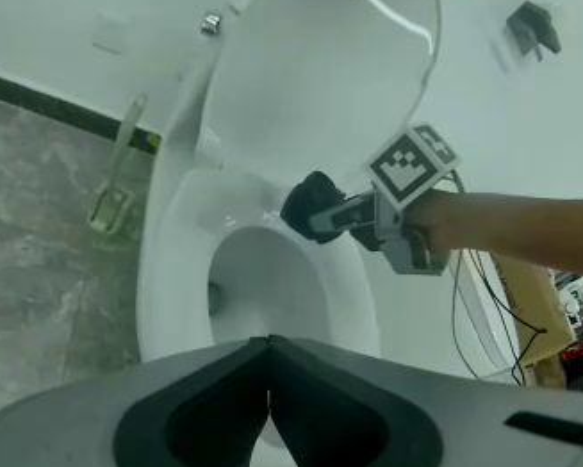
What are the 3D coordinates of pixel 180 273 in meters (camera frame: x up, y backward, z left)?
(-0.047, -0.287, 0.123)

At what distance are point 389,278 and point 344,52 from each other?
787mm

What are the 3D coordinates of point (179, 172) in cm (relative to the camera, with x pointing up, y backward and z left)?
(8.8, -36.1, 16.2)

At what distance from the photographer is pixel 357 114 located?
441 mm

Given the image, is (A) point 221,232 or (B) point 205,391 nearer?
(B) point 205,391

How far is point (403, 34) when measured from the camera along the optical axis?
1.146 feet

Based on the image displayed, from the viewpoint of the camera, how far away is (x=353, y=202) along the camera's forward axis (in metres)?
0.33

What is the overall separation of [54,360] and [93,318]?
12.9cm

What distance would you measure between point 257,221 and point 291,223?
65 mm

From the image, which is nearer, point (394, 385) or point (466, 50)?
point (394, 385)

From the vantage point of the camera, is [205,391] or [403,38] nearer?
[205,391]

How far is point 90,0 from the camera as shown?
399mm

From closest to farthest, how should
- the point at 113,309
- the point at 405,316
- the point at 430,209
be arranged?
the point at 430,209 < the point at 113,309 < the point at 405,316

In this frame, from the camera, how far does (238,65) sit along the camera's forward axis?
1.070 feet

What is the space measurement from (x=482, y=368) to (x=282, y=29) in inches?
38.18

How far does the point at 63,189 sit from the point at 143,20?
1.642 feet

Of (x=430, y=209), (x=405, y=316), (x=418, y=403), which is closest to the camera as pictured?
(x=418, y=403)

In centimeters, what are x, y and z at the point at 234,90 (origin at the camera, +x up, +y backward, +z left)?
(21.0, -35.4, 8.0)

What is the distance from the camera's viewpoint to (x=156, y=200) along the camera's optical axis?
1.089 feet

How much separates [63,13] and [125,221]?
23.21 inches

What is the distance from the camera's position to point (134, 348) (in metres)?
0.54

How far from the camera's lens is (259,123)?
1.342ft

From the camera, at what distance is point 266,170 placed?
46.9cm
